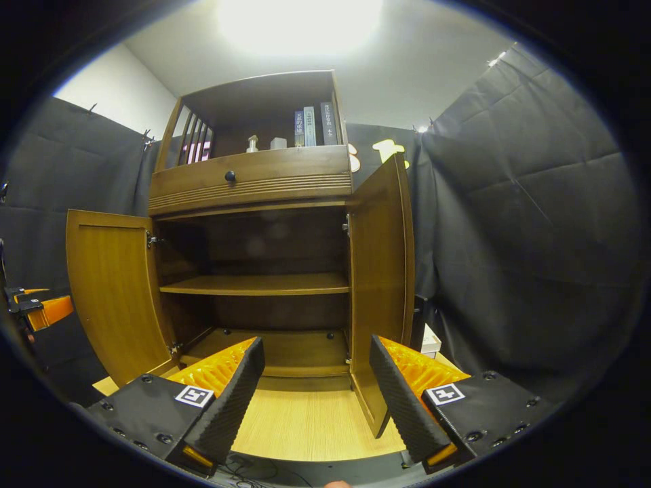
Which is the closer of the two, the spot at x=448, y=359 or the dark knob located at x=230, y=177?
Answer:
The dark knob located at x=230, y=177 is closer to the camera.
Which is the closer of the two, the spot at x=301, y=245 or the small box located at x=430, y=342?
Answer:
The small box located at x=430, y=342 is closer to the camera.
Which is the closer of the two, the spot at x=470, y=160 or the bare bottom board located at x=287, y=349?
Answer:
The bare bottom board located at x=287, y=349 is closer to the camera.
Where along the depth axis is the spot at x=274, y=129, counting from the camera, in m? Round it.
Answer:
0.85 m from the camera.
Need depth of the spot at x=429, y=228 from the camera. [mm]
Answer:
1175 mm from the camera.
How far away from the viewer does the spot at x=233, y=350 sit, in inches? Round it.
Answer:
Its depth is about 4 in.
